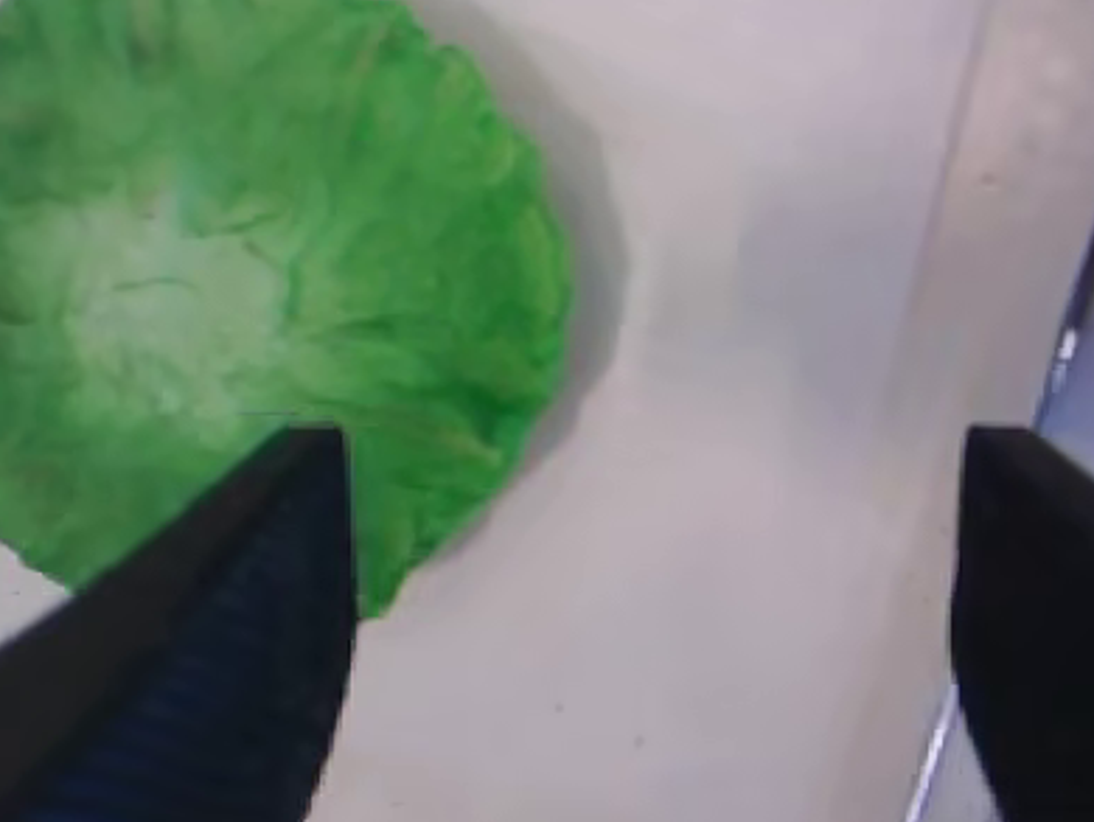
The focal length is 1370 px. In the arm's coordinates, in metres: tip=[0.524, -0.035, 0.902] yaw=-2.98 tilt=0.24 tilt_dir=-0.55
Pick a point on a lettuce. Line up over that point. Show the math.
Lettuce: at (214, 253)
Spot straight below the gripper: (772, 238)
Gap right in the image ~ -0.088 m
Gap up in the image ~ -0.001 m
Image right, in the arm's axes = (cos(yaw), sin(yaw)) = (cos(-2.98), sin(-2.98)) = (-0.987, -0.161)
Image up, in the arm's axes = (-sin(yaw), cos(yaw)) = (0.161, -0.987)
Move = gap right * image right + gap up * image up = -0.088 * (-0.987, -0.161) + (-0.001) * (0.161, -0.987) = (0.087, 0.015) m
Goal = tip + move = (0.524, -0.035) + (0.087, 0.015) = (0.611, -0.020) m
Length of the move = sqrt(0.087**2 + 0.015**2) = 0.088 m
Lined up before the move (within 0.02 m)? 0.088 >= 0.02, so no
